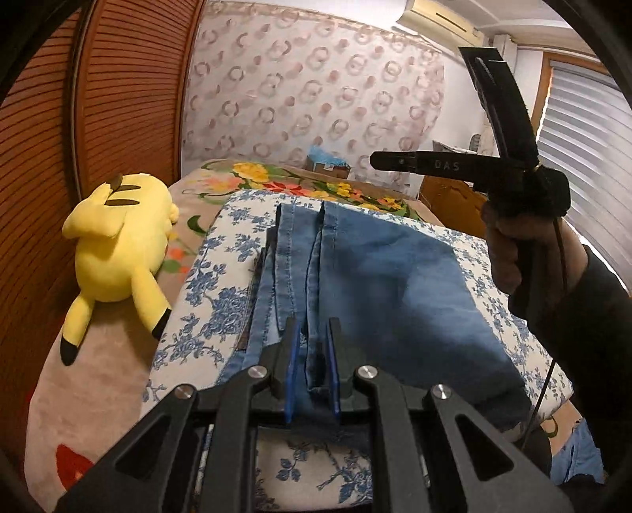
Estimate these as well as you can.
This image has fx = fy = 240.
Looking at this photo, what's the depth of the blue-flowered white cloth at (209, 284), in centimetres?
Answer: approx. 24.6cm
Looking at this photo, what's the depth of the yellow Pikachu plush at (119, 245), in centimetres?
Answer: approx. 35.4cm
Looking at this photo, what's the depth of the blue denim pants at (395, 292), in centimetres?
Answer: approx. 24.3cm
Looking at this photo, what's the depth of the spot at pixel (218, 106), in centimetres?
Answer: approx. 163.0cm
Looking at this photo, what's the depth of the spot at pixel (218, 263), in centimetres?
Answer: approx. 27.4cm
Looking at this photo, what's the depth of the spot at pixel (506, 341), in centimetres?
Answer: approx. 26.7cm
